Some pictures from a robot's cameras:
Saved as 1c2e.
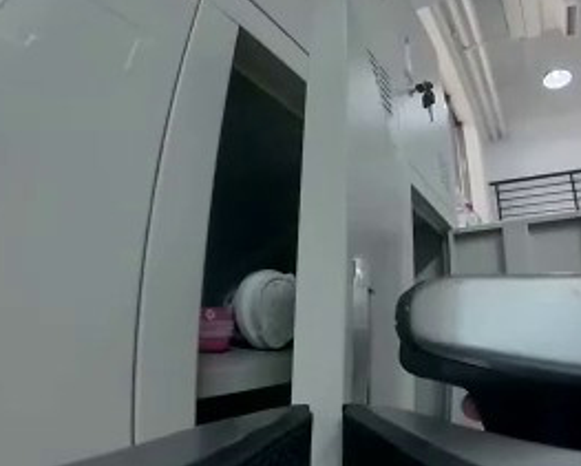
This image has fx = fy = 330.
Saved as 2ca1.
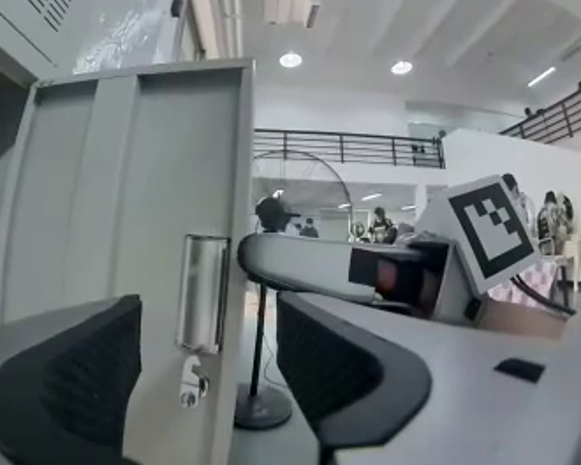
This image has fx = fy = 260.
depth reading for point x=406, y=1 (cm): 330
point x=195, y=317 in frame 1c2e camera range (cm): 14
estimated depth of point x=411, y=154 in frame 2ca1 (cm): 636
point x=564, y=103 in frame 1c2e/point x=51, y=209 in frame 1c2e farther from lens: point x=564, y=103 in frame 1c2e
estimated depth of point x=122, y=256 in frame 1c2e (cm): 12
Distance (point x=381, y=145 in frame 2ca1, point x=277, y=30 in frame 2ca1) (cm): 355
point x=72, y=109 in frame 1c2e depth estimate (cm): 11
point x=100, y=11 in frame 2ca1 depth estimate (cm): 25
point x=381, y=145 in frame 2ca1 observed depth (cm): 627
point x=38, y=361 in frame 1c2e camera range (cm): 9
